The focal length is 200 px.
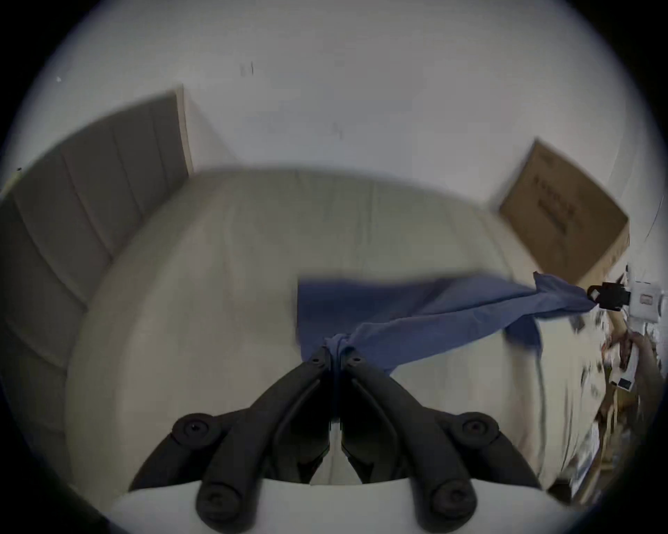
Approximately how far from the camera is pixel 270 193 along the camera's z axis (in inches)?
19.19

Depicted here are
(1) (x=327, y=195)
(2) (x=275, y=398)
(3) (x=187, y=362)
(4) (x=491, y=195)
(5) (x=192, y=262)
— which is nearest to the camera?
(2) (x=275, y=398)

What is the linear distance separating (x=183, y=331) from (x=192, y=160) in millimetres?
745

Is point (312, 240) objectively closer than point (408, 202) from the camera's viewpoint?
Yes

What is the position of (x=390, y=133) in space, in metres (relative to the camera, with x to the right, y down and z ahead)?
(0.202, -0.486, 0.589)

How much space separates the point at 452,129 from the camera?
1.800 feet

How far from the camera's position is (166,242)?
33.1 cm

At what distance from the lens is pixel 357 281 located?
33.6 cm

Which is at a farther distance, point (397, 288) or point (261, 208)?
point (261, 208)

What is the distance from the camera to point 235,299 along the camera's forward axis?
28.0 cm

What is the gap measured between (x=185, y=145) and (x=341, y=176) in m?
0.636

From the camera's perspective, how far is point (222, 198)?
0.453 meters

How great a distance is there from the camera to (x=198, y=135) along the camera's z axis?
0.525 metres

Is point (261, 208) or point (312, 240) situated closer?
point (312, 240)

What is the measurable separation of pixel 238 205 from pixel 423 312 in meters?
0.466

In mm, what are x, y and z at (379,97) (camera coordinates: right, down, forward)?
(150, -567, 487)

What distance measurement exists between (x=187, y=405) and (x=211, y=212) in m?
0.411

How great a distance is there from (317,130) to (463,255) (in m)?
0.611

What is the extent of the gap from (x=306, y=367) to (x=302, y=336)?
18.1cm

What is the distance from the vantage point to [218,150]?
1.942ft

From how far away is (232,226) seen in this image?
0.386m

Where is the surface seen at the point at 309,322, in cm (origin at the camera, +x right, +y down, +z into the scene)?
(-3.5, 7.7, 27.5)

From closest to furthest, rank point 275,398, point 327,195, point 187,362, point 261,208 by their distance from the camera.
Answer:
point 275,398
point 187,362
point 261,208
point 327,195
